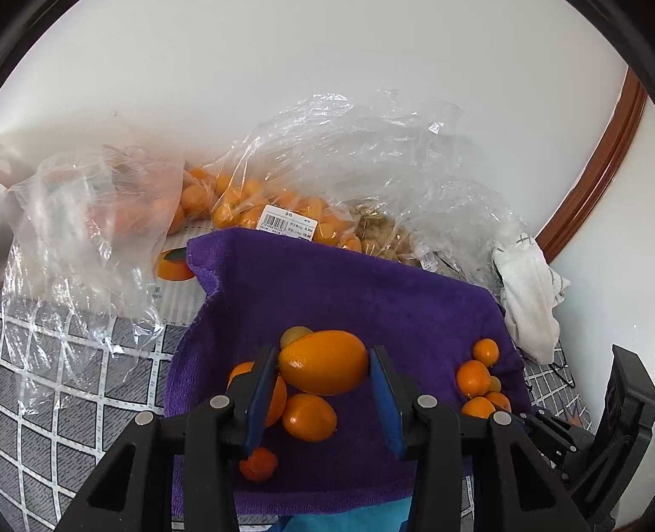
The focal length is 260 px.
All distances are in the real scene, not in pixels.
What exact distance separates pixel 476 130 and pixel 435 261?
0.725ft

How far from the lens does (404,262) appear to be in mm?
287

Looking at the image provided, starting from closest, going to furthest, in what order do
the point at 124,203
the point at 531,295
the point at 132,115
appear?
the point at 124,203 < the point at 132,115 < the point at 531,295

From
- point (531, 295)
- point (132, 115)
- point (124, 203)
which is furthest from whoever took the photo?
point (531, 295)

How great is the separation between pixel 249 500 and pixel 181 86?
370 millimetres

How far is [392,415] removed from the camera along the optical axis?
7.4 cm

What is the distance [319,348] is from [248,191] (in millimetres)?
201

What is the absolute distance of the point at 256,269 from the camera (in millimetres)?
215

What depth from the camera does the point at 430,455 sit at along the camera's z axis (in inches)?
1.98

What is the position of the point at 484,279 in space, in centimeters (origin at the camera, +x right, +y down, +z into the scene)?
(26.2, 1.8, 37.9)

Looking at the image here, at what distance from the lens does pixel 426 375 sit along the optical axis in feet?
0.716

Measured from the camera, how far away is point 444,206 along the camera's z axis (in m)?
0.326

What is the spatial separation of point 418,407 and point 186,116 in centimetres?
33.9

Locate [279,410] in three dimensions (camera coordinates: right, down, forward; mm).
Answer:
(-28, 84, 134)

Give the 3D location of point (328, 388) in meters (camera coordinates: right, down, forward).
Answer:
(0.001, 0.053, 0.105)

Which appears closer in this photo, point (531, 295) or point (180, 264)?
point (180, 264)

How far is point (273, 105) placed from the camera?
0.255 m

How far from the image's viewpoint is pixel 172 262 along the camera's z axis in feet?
0.688

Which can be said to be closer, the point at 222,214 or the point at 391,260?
the point at 222,214

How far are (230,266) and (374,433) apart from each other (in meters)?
0.172

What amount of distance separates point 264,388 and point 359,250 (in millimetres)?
219

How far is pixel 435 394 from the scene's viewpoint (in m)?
0.206
